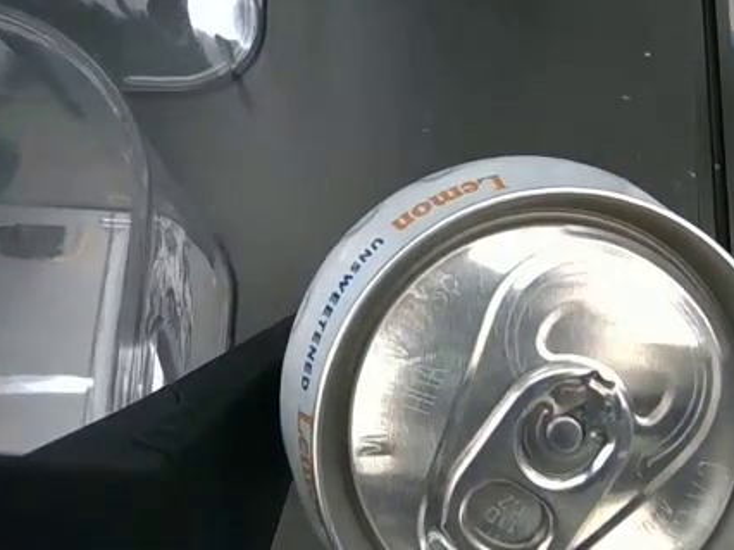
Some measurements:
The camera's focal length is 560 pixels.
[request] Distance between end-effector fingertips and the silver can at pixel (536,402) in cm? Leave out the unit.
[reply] 4.4
